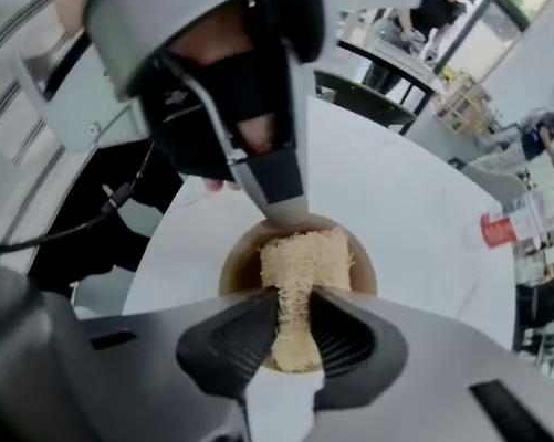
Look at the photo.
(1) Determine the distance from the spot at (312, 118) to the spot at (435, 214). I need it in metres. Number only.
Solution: 0.25
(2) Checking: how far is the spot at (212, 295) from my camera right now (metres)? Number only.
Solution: 0.15
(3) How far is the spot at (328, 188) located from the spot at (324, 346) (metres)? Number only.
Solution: 0.16
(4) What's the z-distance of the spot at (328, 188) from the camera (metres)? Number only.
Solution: 0.20
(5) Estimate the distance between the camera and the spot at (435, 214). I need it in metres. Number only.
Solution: 0.19
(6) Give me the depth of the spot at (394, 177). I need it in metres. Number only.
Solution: 0.21
